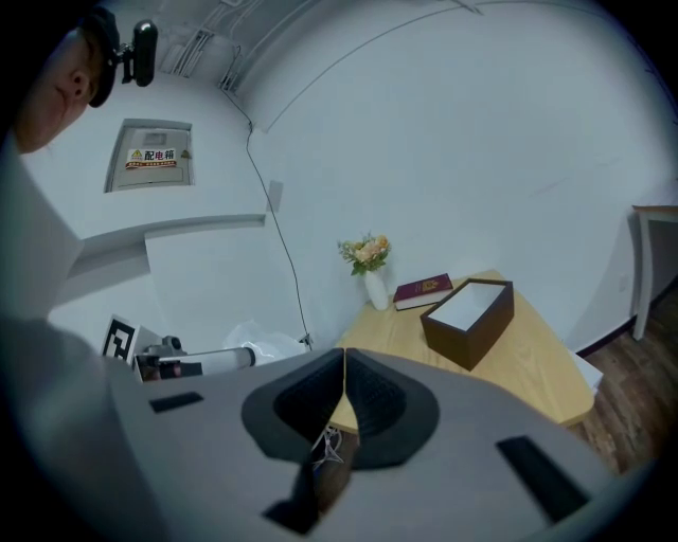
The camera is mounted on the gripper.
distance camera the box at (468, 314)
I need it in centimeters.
About 35.1 centimeters from the camera.
